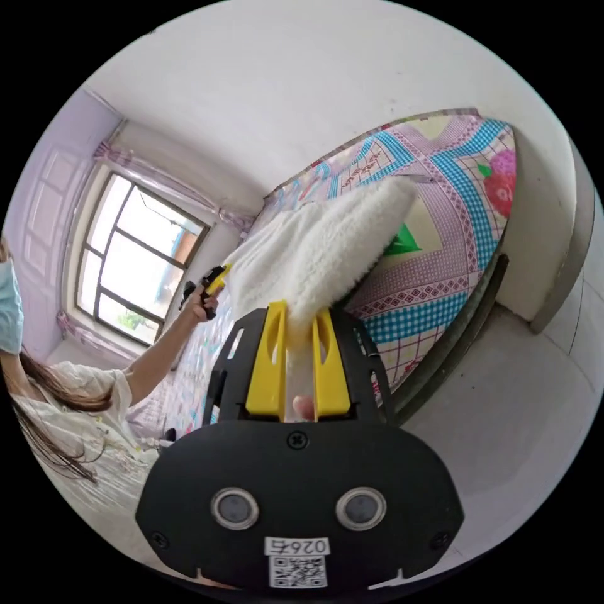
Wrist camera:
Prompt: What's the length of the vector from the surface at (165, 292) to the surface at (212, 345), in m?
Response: I'd say 1.888m.

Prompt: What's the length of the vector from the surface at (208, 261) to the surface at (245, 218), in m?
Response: I'd say 0.744m.

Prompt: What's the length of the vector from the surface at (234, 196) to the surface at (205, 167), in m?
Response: I'd say 0.535m.

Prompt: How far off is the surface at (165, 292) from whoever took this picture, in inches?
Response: About 88.6in from the camera.

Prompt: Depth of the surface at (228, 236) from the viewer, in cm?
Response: That's 210.8cm.

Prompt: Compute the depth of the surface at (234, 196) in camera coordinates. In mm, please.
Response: The camera is 1864mm from the surface at (234, 196).

